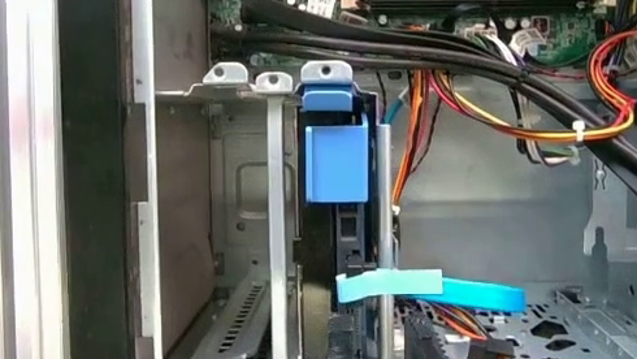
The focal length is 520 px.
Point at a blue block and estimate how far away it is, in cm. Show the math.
Location: (336, 147)
Edges: (338, 126), (338, 202)
Apparent size = 202 − 126 = 76 px
Real size ≈ 2.6 cm
Depth = focal length × real size / apparent size = 520 × 2.6 / 76 = 17.8 cm
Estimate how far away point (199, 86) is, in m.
0.18
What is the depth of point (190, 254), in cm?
27.6
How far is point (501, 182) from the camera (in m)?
0.34
